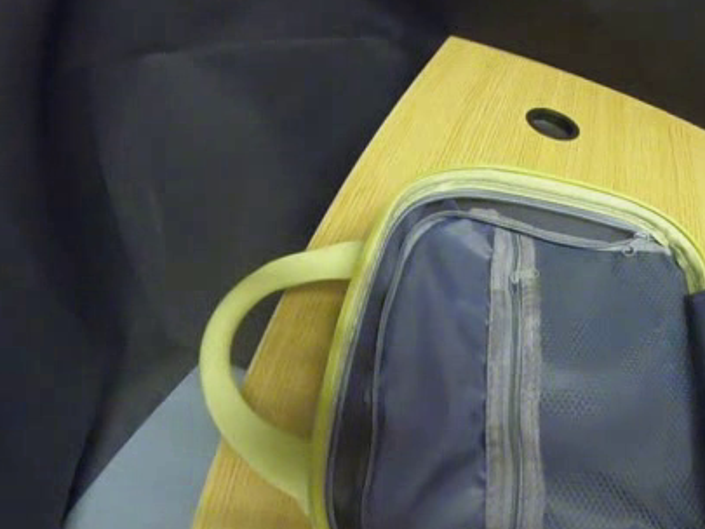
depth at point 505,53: 59.8 cm
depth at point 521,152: 48.8 cm
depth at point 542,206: 37.5 cm
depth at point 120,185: 69.0 cm
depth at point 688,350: 30.3 cm
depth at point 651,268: 35.1 cm
